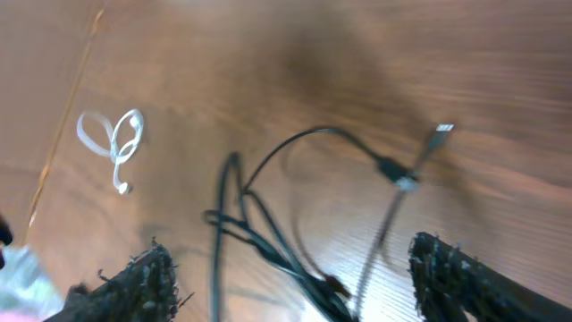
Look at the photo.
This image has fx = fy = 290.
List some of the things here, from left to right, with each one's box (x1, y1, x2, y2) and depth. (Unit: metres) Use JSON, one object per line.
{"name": "clear plastic bag", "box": [0, 247, 64, 320], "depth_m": 0.817}
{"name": "white cable", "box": [77, 109, 144, 194], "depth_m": 0.592}
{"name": "black cable", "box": [203, 128, 416, 322], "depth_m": 0.308}

